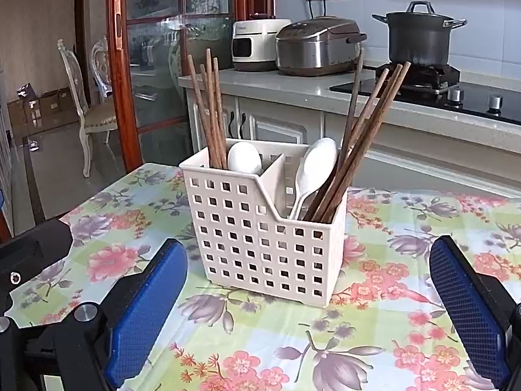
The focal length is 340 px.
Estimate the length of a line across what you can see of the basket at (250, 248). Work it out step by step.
True size: about 16.0 cm
Edge pixels: (255, 291), (266, 142)
Size in the image = sqrt((266 - 255)^2 + (291 - 142)^2) = 149 px
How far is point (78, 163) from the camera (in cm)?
263.2
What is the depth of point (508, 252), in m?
0.389
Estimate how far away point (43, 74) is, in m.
4.231
